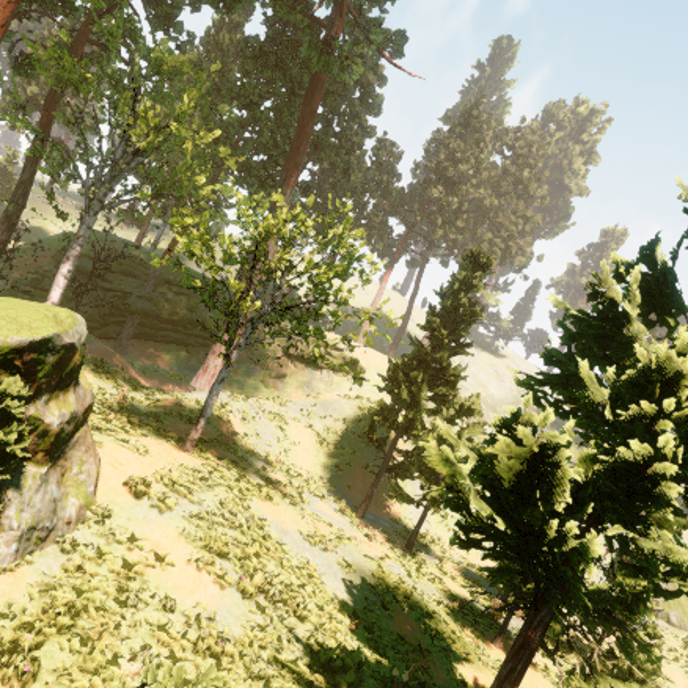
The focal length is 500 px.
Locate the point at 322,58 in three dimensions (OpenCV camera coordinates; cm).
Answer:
(-115, -1500, 2765)

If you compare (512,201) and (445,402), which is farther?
(512,201)

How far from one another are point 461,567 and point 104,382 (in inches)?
838

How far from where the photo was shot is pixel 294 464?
29235 millimetres

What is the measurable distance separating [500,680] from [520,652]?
2.22 feet

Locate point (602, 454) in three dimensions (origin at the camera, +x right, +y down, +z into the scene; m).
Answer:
(4.13, 1.80, 8.04)

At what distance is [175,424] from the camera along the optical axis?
68.5 feet

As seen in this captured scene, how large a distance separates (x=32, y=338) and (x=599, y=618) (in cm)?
1291

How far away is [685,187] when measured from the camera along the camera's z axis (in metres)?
10.5

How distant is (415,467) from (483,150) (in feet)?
147

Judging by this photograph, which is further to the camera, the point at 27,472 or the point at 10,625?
the point at 27,472

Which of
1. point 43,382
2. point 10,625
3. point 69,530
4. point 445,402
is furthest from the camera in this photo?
point 445,402

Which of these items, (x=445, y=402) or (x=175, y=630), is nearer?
(x=175, y=630)

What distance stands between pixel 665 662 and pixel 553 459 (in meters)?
27.9

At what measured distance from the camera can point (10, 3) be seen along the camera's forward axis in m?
21.0

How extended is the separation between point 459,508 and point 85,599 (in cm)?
772

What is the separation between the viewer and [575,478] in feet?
24.5

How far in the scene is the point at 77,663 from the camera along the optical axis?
27.5ft

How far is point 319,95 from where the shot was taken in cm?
3112

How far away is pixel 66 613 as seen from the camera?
30.2 feet

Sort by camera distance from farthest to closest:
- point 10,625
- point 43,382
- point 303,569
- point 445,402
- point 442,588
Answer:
point 445,402 > point 442,588 > point 303,569 > point 43,382 > point 10,625

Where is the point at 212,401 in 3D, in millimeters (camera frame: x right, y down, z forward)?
(-4690, 2107, 17756)

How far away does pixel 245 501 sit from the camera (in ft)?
53.6
